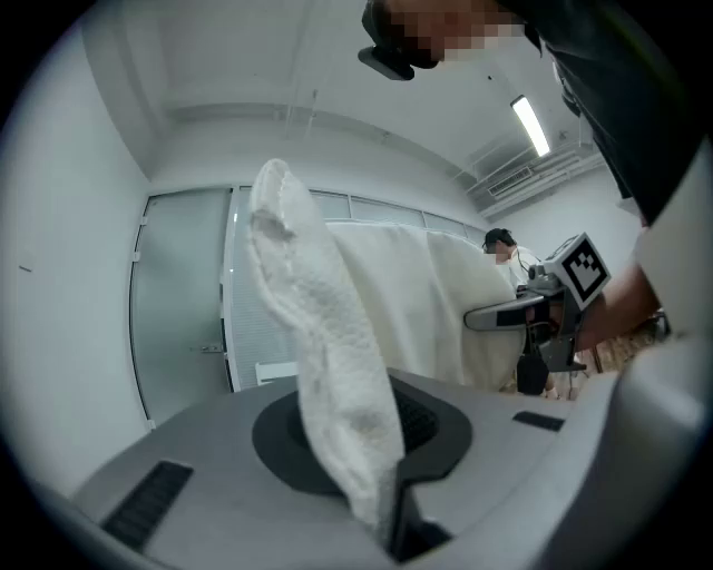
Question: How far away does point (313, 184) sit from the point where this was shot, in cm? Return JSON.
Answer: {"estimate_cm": 159.8}

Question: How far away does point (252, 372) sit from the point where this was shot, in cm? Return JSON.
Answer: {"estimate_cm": 107.5}

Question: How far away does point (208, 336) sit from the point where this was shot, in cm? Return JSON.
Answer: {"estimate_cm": 97.1}

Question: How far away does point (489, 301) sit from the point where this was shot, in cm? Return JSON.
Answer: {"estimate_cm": 18.9}

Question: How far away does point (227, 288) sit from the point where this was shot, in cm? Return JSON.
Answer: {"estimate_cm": 110.3}

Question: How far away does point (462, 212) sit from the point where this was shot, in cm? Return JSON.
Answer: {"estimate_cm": 280.9}

